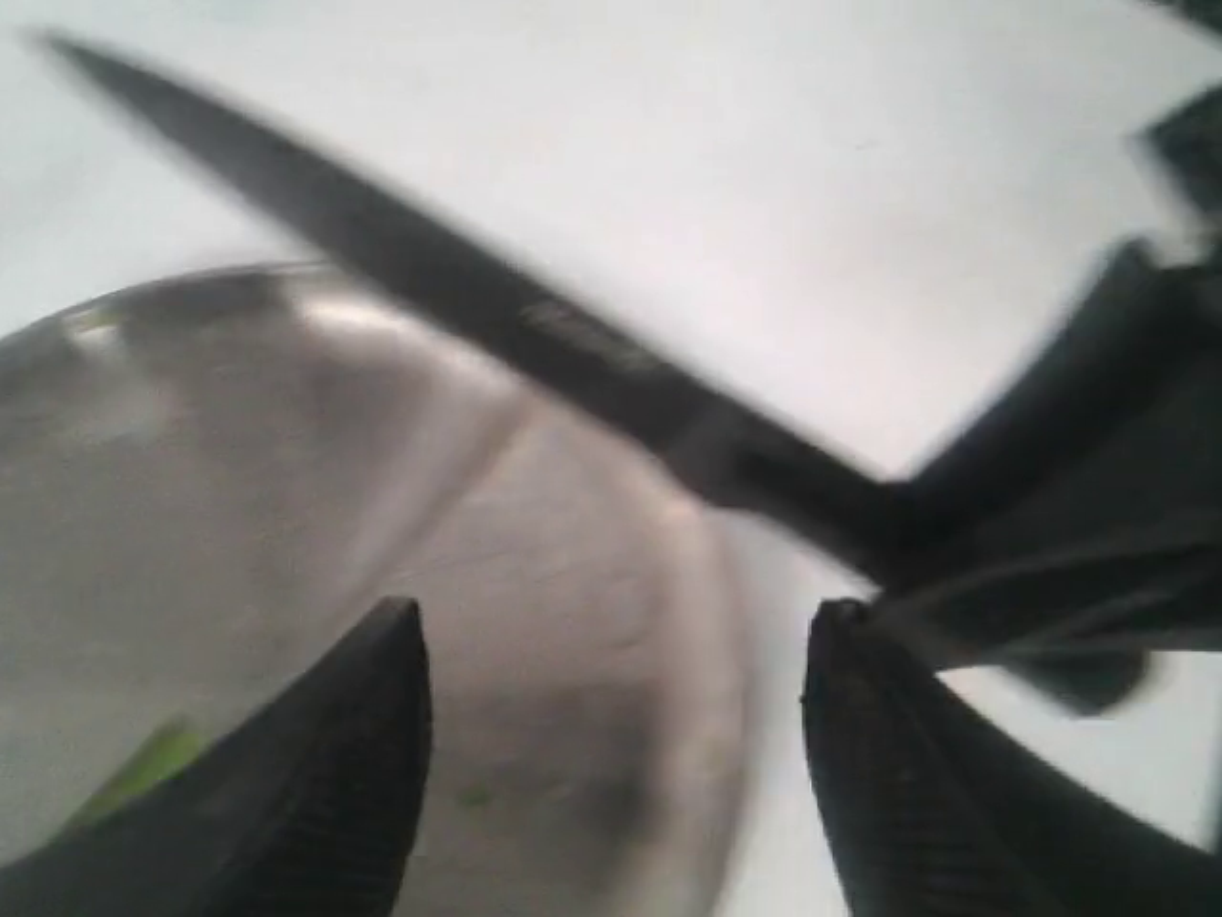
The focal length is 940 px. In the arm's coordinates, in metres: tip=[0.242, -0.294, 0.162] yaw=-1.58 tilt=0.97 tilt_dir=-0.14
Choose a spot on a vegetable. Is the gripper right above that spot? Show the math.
Vegetable: at (142, 767)
Going straight down, the gripper lands at: (504, 868)
Offset right in the image ≈ -0.090 m
Offset up in the image ≈ 0.020 m
Image right, in the arm's axes = (cos(yaw), sin(yaw)) = (cos(-1.58), sin(-1.58)) = (-0.009, -1.000)
Image up, in the arm's axes = (-sin(yaw), cos(yaw)) = (1.000, -0.009)
Move = offset right × image right + offset up × image up = -0.090 × (-0.009, -1.000) + 0.020 × (1.000, -0.009) = (0.021, 0.090) m
Goal = tip + move = (0.242, -0.294) + (0.021, 0.090) = (0.263, -0.204) m
Distance to move = √(0.021² + 0.090²) = 0.092 m
Lined up (within 0.02 m)? 0.092 ≥ 0.02, so no
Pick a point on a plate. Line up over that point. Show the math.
Plate: at (571, 556)
Going straight down, the gripper lands at: (504, 868)
Offset right in the image ≈ 0.014 m
Offset up in the image ≈ 0.085 m
Image right, in the arm's axes = (cos(yaw), sin(yaw)) = (cos(-1.58), sin(-1.58)) = (-0.009, -1.000)
Image up, in the arm's axes = (-sin(yaw), cos(yaw)) = (1.000, -0.009)
Move = offset right × image right + offset up × image up = 0.014 × (-0.009, -1.000) + 0.085 × (1.000, -0.009) = (0.085, -0.015) m
Goal = tip + move = (0.242, -0.294) + (0.085, -0.015) = (0.327, -0.309) m
Distance to move = √(0.085² + (-0.015)²) = 0.086 m
Lined up before the move (within 0.02 m)? 0.086 ≥ 0.02, so no
